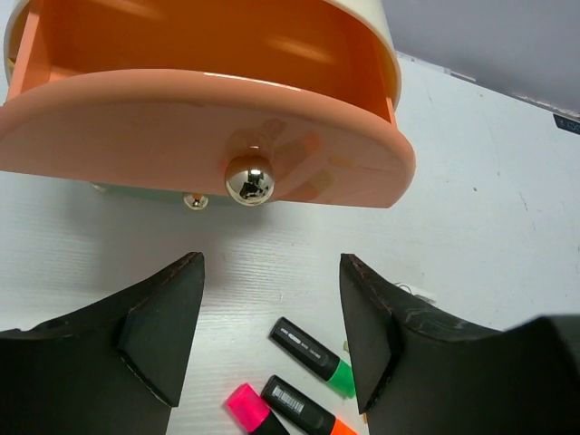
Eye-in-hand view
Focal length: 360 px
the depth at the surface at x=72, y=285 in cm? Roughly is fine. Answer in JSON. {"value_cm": 30}
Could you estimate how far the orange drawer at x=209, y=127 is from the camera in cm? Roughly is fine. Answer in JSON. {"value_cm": 13}
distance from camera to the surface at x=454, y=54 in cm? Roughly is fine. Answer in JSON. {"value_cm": 61}
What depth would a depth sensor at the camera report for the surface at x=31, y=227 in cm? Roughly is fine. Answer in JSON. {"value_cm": 31}
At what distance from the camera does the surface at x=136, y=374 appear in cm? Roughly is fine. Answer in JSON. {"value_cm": 8}
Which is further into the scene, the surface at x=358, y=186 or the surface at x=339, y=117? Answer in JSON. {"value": "surface at x=358, y=186"}
